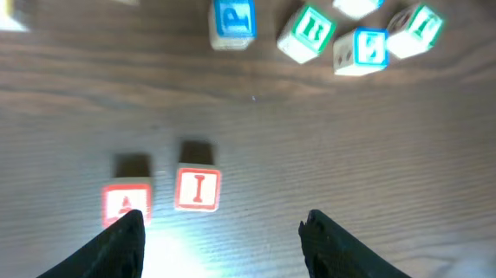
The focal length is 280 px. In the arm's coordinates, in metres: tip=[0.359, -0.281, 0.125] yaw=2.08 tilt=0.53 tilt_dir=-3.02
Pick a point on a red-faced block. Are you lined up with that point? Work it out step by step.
Red-faced block: at (199, 177)
Going straight down, the gripper lands at: (188, 179)
Gap right in the image ≈ 0.007 m
Gap up in the image ≈ 0.001 m
Image right, in the arm's axes = (cos(yaw), sin(yaw)) = (cos(2.08), sin(2.08)) = (-0.487, 0.873)
Image up, in the arm's axes = (-sin(yaw), cos(yaw)) = (-0.873, -0.487)
Move = gap right * image right + gap up * image up = 0.007 * (-0.487, 0.873) + 0.001 * (-0.873, -0.487) = (-0.004, 0.006) m
Goal = tip + move = (0.359, -0.281) + (-0.004, 0.006) = (0.355, -0.275) m
Length of the move = sqrt((-0.004)^2 + 0.006^2) = 0.007 m
Lined up (within 0.02 m)? 0.007 < 0.02, so yes
